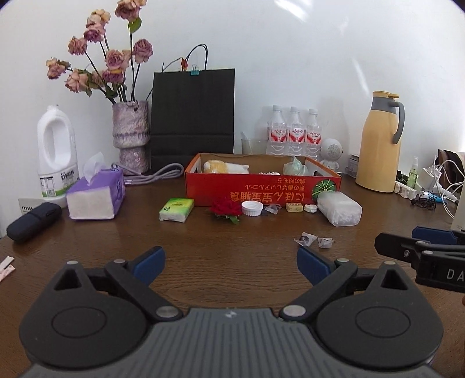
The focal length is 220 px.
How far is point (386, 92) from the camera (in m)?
0.47
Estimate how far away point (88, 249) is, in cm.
27.0
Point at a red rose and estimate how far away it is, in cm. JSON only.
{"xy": [223, 206], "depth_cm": 37.1}
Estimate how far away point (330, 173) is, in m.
0.47
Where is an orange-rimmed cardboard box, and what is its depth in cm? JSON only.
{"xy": [204, 188], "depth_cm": 41.7}
